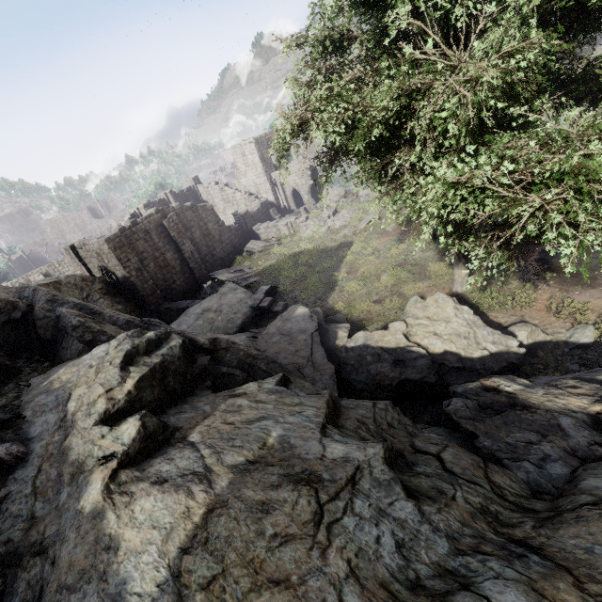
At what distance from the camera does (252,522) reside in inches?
107

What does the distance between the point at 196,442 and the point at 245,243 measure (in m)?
30.3

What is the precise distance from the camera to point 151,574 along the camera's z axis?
8.61 feet

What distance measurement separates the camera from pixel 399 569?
7.80 ft

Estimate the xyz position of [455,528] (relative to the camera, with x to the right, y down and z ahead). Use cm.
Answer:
(138, 203, 269)

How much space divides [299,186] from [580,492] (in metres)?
39.5

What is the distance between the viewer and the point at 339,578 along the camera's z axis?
7.57 ft

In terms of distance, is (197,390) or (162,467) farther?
(197,390)

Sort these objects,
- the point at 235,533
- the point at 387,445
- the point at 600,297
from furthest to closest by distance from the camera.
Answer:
1. the point at 600,297
2. the point at 387,445
3. the point at 235,533

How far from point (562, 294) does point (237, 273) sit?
20.2m

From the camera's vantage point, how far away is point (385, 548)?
2.50m

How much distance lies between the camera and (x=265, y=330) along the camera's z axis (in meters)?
14.1

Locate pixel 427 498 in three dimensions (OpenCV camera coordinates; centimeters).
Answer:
(125, 195, 297)

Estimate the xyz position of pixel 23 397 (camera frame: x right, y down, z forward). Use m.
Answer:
(-5.64, 1.96, 6.12)

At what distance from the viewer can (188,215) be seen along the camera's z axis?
87.0 feet

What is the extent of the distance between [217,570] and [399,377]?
7.34 meters

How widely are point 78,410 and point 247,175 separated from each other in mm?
40298

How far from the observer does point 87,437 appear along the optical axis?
4.45m

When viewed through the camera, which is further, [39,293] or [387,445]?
[39,293]

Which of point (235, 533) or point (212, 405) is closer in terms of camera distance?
point (235, 533)

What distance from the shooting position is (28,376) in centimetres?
686

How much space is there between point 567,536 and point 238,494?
287 centimetres

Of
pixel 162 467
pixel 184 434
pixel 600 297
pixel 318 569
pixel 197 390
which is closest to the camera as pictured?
pixel 318 569
